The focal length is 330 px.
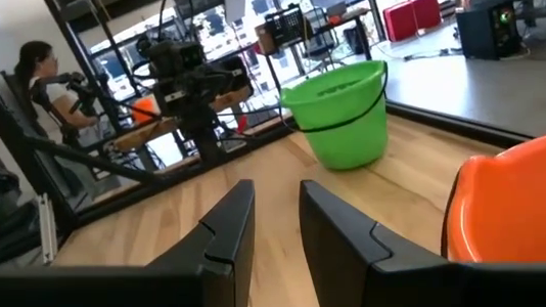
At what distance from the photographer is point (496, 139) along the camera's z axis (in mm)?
432

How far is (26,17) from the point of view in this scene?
3.260 metres

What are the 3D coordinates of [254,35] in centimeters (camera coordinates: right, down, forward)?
(-25.1, -154.9, 430.9)

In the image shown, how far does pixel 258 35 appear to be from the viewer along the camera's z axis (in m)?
4.124

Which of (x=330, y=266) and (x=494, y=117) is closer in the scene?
(x=330, y=266)

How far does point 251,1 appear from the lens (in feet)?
13.800

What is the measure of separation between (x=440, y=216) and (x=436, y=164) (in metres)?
0.105

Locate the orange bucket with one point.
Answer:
(520,216)

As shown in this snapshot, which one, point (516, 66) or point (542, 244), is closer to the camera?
point (542, 244)

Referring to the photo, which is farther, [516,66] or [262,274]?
[516,66]

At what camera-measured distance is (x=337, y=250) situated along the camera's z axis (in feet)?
0.252

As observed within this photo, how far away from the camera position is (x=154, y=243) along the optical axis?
0.543 meters

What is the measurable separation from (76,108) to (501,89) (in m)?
2.855

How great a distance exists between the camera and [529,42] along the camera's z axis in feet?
9.914

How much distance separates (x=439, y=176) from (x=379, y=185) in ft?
0.231

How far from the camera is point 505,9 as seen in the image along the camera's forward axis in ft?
9.953

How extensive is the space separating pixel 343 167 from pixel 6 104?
0.688 meters

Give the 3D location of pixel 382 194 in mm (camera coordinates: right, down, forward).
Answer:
(136, 51, 426)
